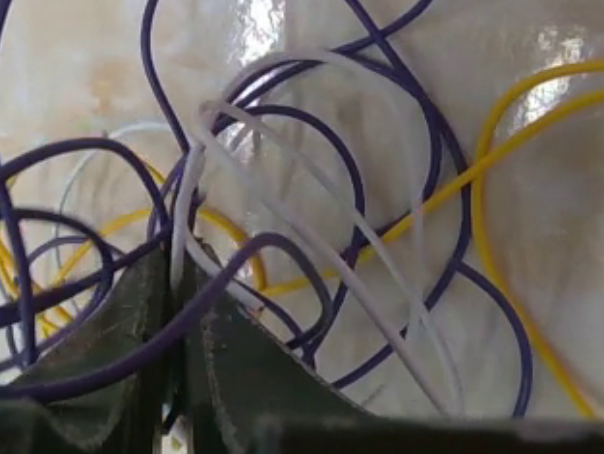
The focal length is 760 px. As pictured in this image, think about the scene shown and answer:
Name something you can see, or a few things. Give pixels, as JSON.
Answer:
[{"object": "cables", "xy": [249, 172]}]

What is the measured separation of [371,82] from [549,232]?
0.143 feet

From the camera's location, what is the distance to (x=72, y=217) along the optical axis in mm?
192

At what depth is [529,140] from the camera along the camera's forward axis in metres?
0.142

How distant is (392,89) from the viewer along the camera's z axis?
0.151m

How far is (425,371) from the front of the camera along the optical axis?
0.160 metres

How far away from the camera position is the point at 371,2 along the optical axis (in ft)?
0.491

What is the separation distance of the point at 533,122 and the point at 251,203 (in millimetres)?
62

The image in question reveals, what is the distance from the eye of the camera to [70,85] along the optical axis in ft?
0.621

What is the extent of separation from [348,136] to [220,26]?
0.127ft

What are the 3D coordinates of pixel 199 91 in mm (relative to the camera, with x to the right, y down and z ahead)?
(-24, -31, 172)

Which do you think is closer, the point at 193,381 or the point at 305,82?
the point at 193,381

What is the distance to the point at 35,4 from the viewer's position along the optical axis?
0.189 m

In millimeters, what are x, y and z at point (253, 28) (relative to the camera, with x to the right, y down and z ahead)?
(-11, -43, 162)

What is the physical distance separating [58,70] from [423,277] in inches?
4.19

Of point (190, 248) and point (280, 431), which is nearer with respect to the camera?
point (280, 431)

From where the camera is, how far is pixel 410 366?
0.161 m

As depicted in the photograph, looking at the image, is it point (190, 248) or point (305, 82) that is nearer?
point (190, 248)
